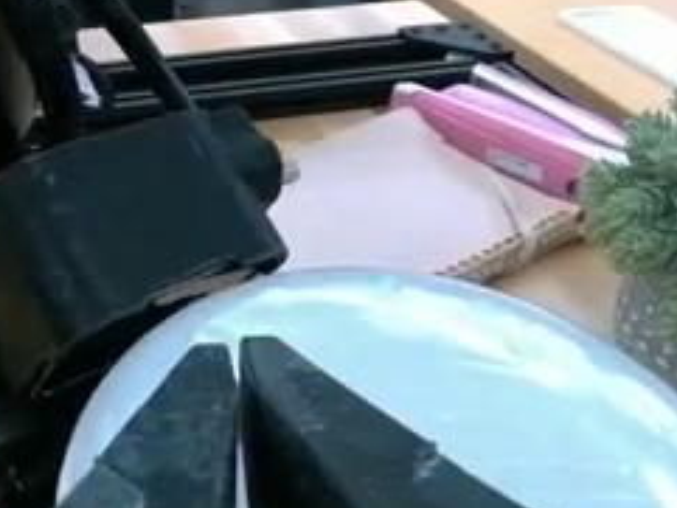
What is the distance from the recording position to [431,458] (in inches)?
3.08

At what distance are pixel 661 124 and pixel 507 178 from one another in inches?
5.94

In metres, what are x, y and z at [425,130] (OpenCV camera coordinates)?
(0.048, -0.072, 0.557)

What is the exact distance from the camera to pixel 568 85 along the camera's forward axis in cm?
69.2

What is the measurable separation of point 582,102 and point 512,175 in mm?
190

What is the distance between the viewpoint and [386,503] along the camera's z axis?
7.0 cm

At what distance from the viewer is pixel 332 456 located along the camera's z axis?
78 millimetres

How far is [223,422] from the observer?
82 mm

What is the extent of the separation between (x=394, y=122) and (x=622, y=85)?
20.0 cm

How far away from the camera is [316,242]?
17.71 inches

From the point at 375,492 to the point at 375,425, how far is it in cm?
1.2

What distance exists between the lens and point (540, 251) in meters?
0.481

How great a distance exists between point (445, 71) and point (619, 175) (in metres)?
0.261

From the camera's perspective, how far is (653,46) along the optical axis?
739 mm

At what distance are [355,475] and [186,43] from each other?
0.607 m

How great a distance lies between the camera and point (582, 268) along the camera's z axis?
47.9 cm

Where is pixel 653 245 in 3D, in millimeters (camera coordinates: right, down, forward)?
(107, -3, 351)

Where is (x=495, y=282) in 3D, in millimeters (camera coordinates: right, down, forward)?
(72, 13, 463)
